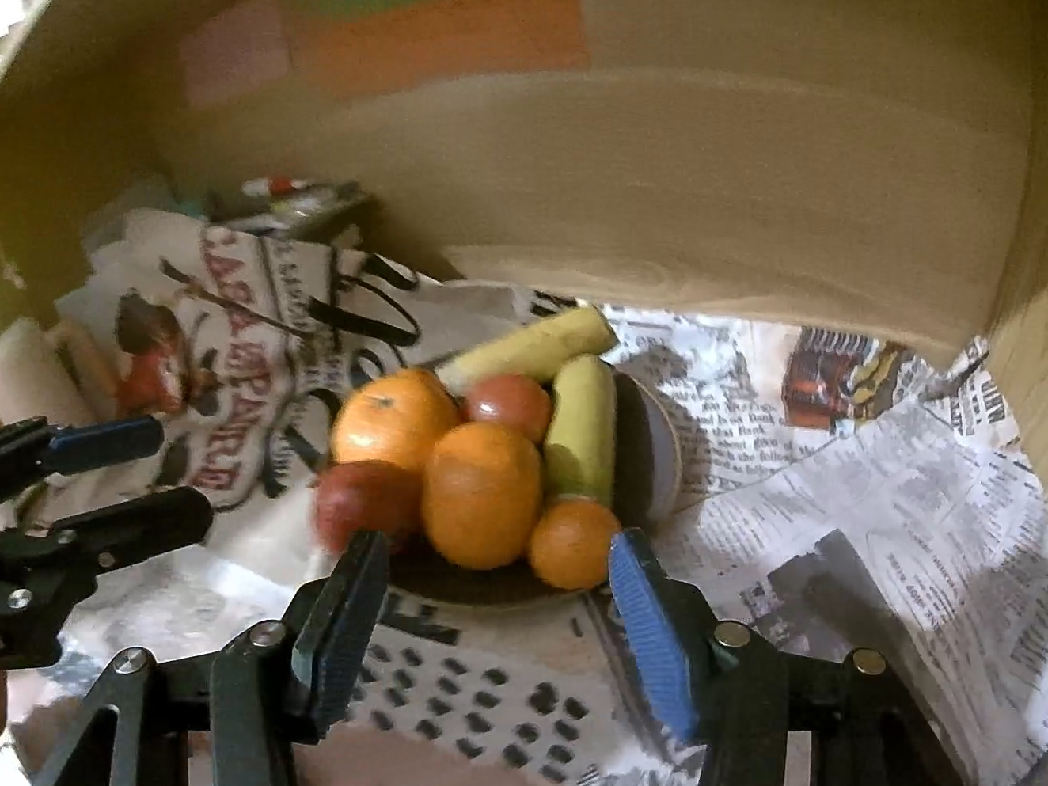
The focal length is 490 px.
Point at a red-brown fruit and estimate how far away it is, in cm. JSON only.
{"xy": [516, 401], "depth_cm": 24.9}
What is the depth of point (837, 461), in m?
0.246
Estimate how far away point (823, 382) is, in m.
0.294
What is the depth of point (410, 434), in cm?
22.5
